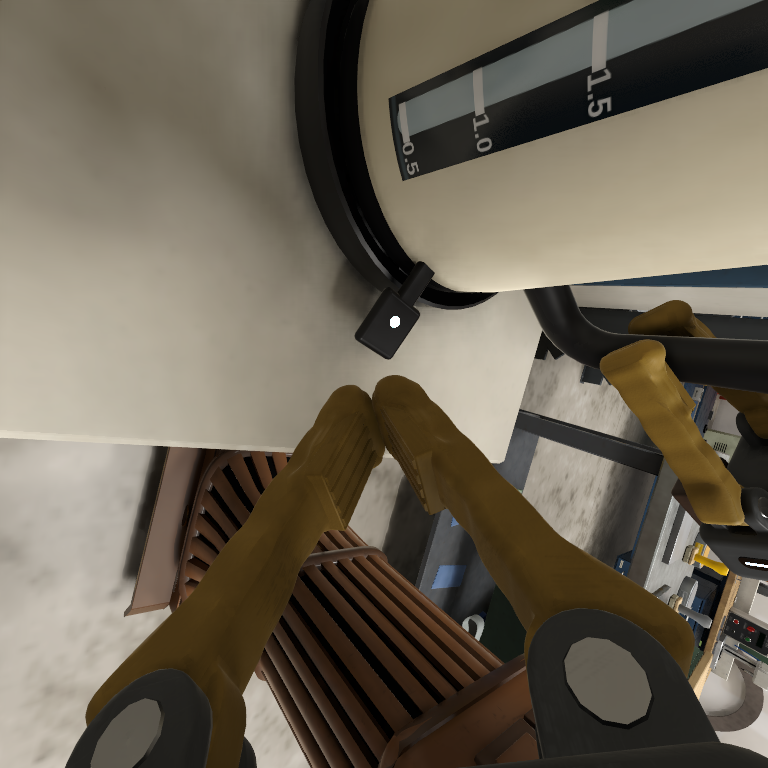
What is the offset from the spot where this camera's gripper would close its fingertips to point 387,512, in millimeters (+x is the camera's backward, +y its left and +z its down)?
(-1458, -16, 527)

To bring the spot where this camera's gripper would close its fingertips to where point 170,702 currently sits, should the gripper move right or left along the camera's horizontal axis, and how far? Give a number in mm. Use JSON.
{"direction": "left", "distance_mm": 29}

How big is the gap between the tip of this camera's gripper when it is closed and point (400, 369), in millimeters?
107

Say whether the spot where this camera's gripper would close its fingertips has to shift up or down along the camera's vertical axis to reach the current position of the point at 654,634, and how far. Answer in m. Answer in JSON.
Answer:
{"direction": "down", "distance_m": 0.023}

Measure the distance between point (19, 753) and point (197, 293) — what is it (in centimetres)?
147.5

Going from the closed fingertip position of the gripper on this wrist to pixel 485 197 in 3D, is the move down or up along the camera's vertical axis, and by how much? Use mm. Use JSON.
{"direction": "up", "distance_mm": 76}

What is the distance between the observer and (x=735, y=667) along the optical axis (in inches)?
201.48

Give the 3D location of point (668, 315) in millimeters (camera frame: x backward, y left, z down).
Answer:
(-197, -147, -35)

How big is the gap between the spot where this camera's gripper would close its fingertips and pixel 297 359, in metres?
0.07

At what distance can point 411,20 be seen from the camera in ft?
0.42

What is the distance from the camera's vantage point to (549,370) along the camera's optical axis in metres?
2.21

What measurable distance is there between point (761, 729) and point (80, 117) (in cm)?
818.1

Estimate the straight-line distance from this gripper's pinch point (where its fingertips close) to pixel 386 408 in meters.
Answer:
0.02

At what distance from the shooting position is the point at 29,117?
118 millimetres

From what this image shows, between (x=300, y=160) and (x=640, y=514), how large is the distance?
5.14 m

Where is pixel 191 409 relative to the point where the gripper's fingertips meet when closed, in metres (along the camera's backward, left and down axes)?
(-0.031, 0.082, 0.001)

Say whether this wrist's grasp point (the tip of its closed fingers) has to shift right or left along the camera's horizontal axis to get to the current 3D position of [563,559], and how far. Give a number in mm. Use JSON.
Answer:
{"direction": "right", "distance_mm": 31}

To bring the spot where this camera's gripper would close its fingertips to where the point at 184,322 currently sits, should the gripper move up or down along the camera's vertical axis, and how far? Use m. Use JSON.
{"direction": "up", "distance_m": 0.036}

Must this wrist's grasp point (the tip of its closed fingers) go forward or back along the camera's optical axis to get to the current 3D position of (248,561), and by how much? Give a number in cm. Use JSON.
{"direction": "back", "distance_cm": 5.6}

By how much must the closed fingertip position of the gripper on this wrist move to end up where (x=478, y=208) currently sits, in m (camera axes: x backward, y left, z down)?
(-0.003, -0.036, -0.075)
